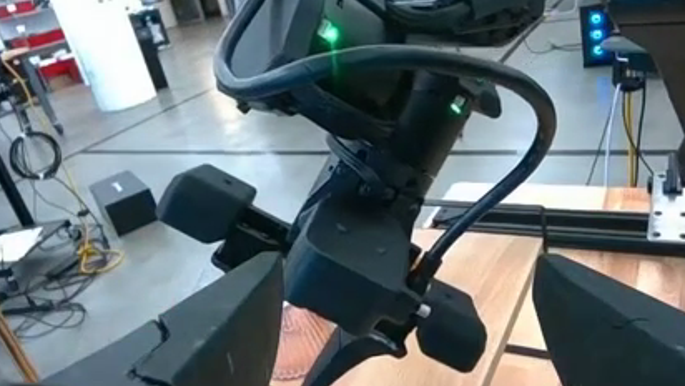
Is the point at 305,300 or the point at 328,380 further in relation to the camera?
the point at 328,380

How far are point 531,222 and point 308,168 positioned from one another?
2.66 m

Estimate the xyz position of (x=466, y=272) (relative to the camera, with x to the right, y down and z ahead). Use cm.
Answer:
(11.1, 7.1, 48.1)

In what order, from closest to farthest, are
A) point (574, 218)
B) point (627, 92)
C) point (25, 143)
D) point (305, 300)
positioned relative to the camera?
point (305, 300) → point (574, 218) → point (627, 92) → point (25, 143)

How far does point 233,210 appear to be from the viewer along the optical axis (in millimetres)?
277

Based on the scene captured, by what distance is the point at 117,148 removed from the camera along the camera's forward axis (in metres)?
4.67

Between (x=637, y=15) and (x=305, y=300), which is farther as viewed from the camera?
(x=637, y=15)

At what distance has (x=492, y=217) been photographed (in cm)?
80.5

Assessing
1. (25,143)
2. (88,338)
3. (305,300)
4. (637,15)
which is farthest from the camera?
(25,143)

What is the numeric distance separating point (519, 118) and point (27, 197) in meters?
3.30

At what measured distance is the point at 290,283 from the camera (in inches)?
9.17

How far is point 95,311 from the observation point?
2.50m

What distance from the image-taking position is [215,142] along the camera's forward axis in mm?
4284

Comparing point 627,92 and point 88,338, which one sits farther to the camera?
point 88,338

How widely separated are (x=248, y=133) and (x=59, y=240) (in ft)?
5.16

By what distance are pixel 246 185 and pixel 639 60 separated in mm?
1007

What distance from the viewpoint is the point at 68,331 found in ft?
7.83

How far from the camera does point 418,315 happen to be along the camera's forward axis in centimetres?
28.1

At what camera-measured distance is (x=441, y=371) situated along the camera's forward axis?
1.255ft

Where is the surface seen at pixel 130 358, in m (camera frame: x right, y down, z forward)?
(-0.025, 0.020, 0.065)

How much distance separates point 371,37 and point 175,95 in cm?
602.0

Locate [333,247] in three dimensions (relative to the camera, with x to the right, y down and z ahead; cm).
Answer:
(-0.4, 2.3, 23.2)

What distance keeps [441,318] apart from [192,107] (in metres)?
5.41
